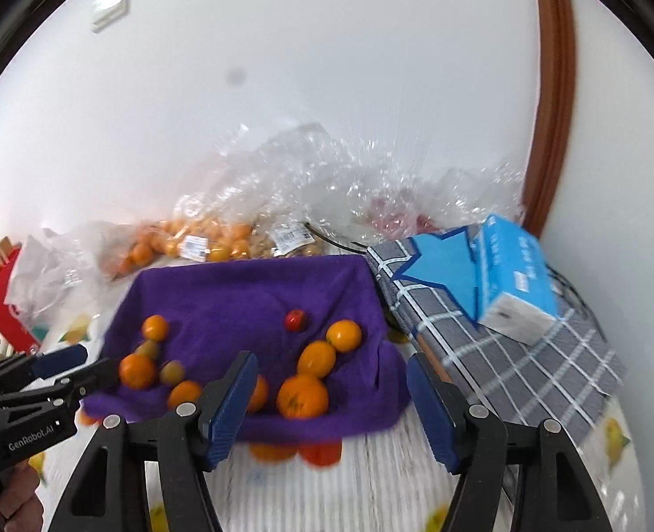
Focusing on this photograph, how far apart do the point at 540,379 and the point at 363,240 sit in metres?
0.289

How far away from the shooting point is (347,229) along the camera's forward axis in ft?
1.261

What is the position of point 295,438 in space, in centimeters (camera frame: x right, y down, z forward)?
(-2.7, 14.1, 19.0)

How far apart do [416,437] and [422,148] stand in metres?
0.428

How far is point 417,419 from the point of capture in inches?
8.23

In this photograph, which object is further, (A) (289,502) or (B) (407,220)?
(B) (407,220)

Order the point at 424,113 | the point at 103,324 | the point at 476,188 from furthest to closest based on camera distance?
1. the point at 476,188
2. the point at 424,113
3. the point at 103,324

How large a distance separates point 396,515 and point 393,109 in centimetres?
51.5

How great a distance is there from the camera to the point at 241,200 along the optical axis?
0.414 m

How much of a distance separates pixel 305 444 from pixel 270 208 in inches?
12.90

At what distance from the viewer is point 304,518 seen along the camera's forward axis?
14.5 centimetres

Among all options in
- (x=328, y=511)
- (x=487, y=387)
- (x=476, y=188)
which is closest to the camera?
(x=328, y=511)

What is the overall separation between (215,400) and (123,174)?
0.544 meters

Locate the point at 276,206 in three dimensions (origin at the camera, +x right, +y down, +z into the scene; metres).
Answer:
(-0.077, -0.091, 0.405)

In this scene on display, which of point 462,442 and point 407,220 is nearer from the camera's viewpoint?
point 462,442

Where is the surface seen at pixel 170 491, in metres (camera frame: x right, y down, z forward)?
(-0.037, 0.051, 0.038)

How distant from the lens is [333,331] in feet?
0.850

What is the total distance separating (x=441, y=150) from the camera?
16.53 inches

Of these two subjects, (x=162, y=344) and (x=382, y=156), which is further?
(x=382, y=156)

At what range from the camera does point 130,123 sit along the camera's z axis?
1.139 ft

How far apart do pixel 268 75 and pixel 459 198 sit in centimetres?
37.2

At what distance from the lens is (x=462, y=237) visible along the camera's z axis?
0.350m

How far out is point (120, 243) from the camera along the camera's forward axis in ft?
1.189
